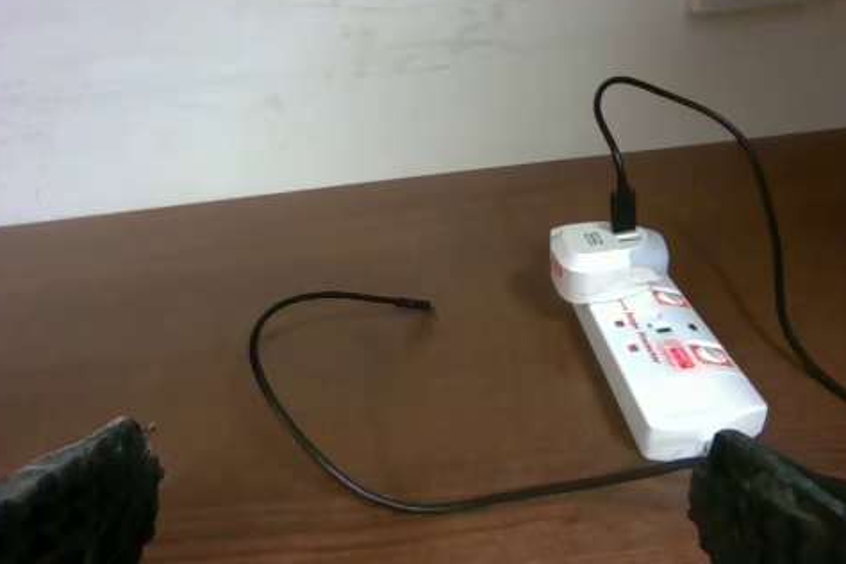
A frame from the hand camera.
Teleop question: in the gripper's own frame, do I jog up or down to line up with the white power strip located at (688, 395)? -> It's down in the gripper's frame.
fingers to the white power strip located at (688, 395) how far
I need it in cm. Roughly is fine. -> I'd put it at 24 cm.
